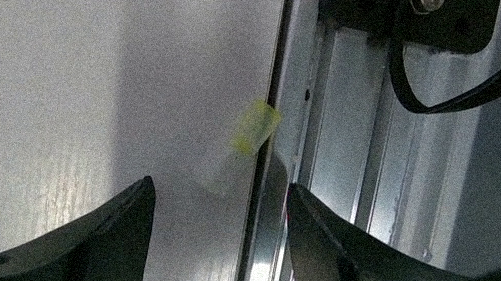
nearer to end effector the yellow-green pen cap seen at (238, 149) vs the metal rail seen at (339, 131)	The yellow-green pen cap
